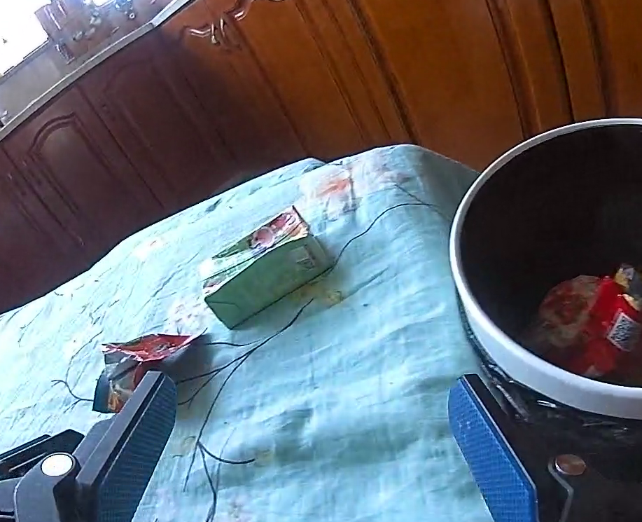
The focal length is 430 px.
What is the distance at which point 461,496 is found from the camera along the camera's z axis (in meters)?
0.14

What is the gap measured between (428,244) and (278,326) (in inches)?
4.18

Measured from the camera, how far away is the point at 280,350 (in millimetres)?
251

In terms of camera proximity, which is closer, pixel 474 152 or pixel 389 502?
pixel 389 502

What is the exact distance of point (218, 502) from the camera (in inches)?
7.44

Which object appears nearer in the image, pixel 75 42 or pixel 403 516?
pixel 403 516

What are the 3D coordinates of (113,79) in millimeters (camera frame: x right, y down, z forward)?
(-733, -646, 1309)

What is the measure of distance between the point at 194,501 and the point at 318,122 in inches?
41.53

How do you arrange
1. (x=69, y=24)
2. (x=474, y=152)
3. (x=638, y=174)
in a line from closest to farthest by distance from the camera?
(x=638, y=174), (x=474, y=152), (x=69, y=24)

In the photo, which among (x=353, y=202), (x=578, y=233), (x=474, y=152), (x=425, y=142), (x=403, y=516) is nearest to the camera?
(x=403, y=516)

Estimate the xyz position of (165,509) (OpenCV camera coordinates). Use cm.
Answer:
(-8.5, 13.7, 19.8)

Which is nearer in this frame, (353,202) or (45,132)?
(353,202)

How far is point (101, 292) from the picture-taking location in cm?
43.7

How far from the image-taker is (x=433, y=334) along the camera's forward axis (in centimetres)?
20.6

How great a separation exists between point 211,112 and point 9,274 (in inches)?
37.83

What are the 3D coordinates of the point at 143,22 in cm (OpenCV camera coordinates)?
(-78.6, -107.4, 160.7)

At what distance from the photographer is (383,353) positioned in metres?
0.21

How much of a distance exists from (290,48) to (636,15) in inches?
30.63

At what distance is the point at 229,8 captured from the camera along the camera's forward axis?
0.99 metres

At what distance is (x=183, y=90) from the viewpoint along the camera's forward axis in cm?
146.6

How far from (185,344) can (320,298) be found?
0.10 metres

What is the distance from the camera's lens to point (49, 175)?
1266 millimetres

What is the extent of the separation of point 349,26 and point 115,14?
1348 mm
